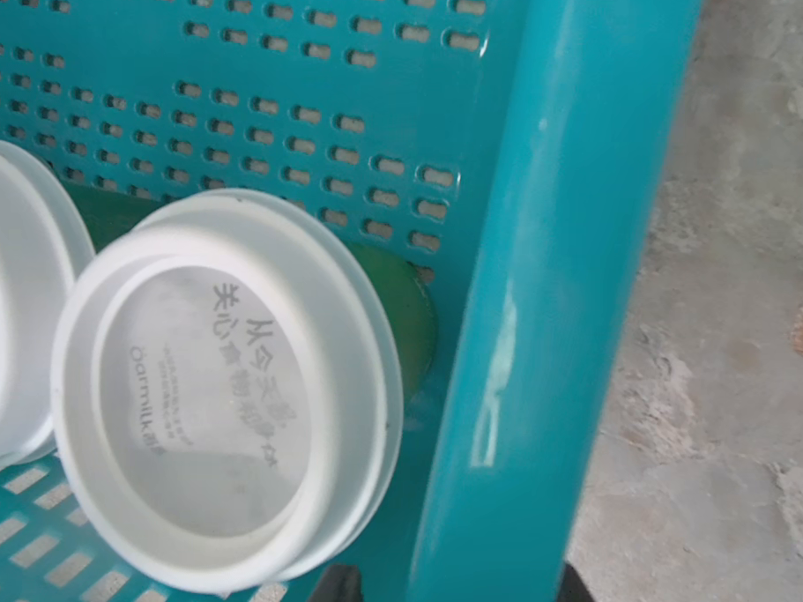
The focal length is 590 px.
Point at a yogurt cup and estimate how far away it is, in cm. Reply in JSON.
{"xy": [241, 353], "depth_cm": 12.1}
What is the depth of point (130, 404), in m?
0.128
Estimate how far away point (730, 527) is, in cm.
16.0
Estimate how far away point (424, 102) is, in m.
0.180
